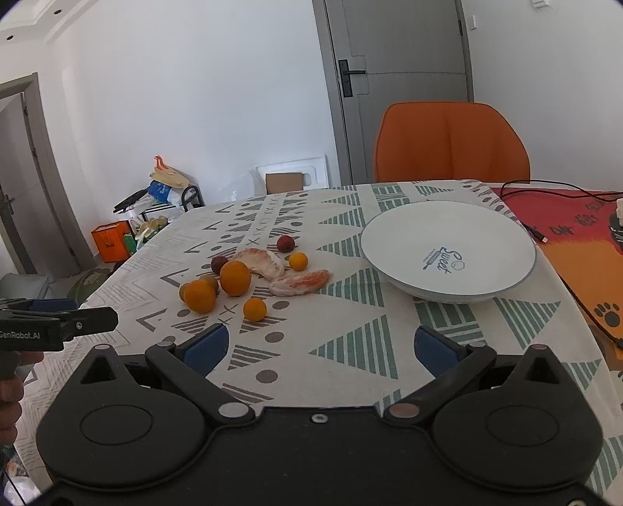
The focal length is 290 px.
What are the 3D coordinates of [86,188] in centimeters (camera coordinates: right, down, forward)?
(-212.4, -62.1, 195.8)

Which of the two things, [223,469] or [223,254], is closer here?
[223,469]

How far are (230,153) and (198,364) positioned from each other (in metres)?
1.875

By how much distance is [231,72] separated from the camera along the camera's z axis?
4.792ft

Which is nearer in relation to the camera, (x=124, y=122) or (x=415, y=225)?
(x=415, y=225)

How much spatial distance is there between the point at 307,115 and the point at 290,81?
234 mm

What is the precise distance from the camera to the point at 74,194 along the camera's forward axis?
1860 millimetres

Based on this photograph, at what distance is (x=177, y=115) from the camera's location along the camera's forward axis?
162.1 centimetres

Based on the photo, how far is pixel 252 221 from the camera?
51.2cm

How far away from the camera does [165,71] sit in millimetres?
1447

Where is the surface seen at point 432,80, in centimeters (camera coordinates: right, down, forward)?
(65.2, -102.2, 137.0)

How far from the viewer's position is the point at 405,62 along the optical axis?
1.339 meters

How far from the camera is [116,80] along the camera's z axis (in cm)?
145.3

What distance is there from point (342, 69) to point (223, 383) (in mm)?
1681

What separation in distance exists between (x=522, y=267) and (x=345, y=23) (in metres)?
1.671

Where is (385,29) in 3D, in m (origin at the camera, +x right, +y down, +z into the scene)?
(0.368, -1.290, 1.243)

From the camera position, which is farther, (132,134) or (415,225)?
(132,134)

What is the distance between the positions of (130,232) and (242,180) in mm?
1124

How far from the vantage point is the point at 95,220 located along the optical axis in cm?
211.4

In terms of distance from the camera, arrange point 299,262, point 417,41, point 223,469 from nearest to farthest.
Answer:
point 223,469
point 299,262
point 417,41

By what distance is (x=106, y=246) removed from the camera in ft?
6.800

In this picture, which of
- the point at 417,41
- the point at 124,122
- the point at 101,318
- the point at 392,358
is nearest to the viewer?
the point at 101,318

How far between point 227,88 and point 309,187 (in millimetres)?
835
